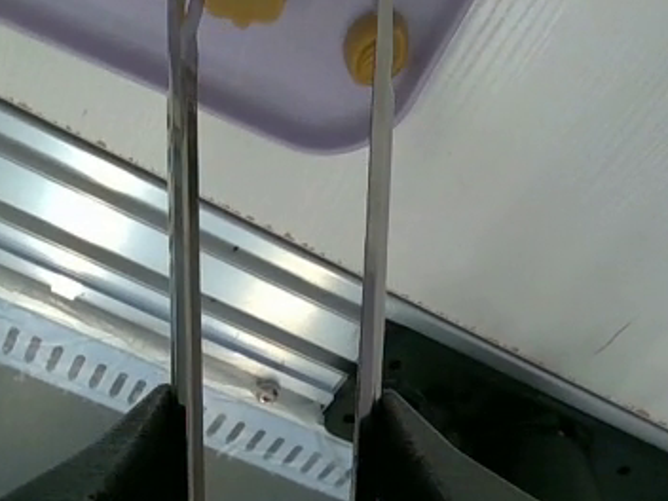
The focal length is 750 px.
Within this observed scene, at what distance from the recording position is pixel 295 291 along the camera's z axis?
33.2 cm

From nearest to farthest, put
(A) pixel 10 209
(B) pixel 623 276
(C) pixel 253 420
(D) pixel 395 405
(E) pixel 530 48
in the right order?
(D) pixel 395 405 → (E) pixel 530 48 → (A) pixel 10 209 → (B) pixel 623 276 → (C) pixel 253 420

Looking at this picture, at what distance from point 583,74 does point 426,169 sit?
0.066 m

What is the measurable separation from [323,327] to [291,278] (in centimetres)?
3.1

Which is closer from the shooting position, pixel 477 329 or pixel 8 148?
pixel 8 148

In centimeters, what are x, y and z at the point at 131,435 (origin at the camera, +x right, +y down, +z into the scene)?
(-3.2, 3.0, 11.6)

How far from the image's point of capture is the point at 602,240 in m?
0.318

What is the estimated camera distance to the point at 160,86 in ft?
0.892

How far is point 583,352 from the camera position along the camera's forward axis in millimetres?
350

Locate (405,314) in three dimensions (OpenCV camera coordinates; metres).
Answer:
(0.032, 0.029, 0.339)

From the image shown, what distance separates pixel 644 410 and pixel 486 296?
11.1 centimetres

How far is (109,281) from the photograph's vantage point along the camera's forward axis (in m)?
0.327

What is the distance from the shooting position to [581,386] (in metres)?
0.363

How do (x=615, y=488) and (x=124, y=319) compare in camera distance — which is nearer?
(x=124, y=319)

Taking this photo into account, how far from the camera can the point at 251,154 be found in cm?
29.7

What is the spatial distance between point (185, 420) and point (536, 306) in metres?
0.229

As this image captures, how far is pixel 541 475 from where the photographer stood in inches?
12.74

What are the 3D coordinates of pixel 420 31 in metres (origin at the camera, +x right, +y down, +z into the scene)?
(0.030, -0.075, 0.266)

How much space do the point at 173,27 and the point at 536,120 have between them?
0.137 metres

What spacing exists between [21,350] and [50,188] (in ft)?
0.302

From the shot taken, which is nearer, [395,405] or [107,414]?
[395,405]

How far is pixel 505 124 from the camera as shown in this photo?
0.290 m

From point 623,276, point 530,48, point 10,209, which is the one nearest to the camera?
point 530,48
